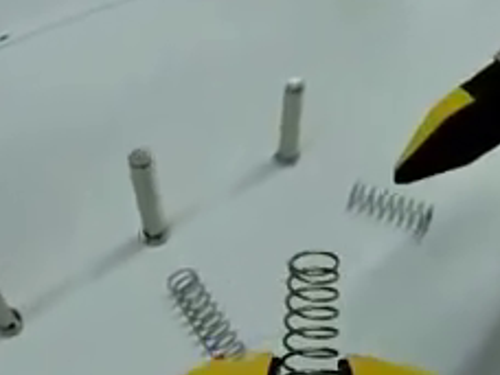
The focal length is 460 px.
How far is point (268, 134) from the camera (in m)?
0.327
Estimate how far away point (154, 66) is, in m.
0.386
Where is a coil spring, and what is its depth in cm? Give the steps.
Pixel: (380, 202)
Opposite edges: (352, 192), (429, 223)
Apparent size = √((429 - 352)² + (223 - 192)²) = 83 px
Physical size ≈ 5.2 cm
Distance from the camera = focal length · physical size / apparent size = 460 · 5.2 / 83 = 28.8 cm
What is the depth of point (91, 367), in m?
0.179
